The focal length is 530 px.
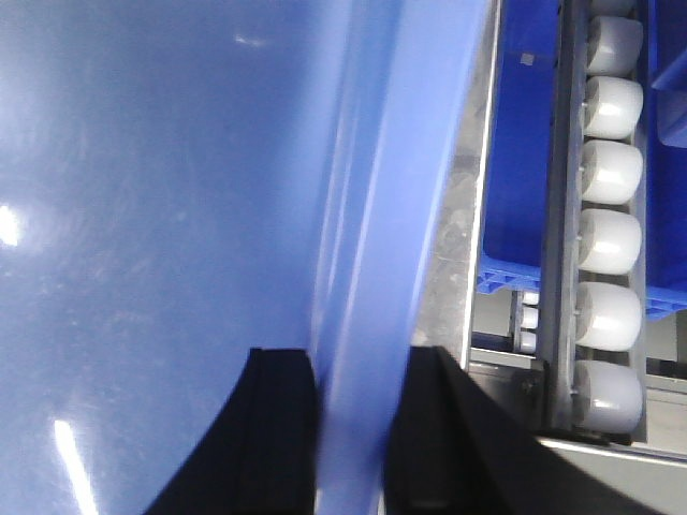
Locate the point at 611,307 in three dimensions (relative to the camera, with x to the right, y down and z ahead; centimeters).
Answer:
(12.1, 3.1, 24.0)

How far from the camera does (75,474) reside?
0.657 ft

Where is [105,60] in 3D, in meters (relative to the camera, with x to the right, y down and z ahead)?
(-0.092, -0.069, 0.206)

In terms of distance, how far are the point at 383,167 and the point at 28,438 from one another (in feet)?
0.617

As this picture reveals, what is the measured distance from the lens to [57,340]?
0.650 ft

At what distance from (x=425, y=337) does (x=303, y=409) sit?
139 millimetres

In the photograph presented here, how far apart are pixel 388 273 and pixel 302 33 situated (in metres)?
0.152

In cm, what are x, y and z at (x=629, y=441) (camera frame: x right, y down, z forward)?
(12.4, 8.7, 22.9)

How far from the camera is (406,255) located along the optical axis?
91 millimetres

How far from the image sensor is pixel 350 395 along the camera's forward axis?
9.4cm

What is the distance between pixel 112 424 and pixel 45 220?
0.080 metres

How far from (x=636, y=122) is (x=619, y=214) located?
0.048 meters

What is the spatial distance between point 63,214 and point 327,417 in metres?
0.152

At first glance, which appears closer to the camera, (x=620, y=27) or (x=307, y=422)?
(x=307, y=422)

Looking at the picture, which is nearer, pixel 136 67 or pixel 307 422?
pixel 307 422

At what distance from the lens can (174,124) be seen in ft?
0.669

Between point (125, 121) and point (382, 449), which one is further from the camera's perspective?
point (125, 121)

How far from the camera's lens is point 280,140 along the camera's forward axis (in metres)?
0.206

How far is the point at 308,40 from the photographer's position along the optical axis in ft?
0.697

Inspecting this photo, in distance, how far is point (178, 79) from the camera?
8.14 inches

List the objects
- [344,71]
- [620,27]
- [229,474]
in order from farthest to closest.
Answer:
[620,27]
[344,71]
[229,474]

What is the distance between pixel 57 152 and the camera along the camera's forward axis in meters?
0.201

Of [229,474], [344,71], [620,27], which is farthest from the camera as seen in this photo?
[620,27]
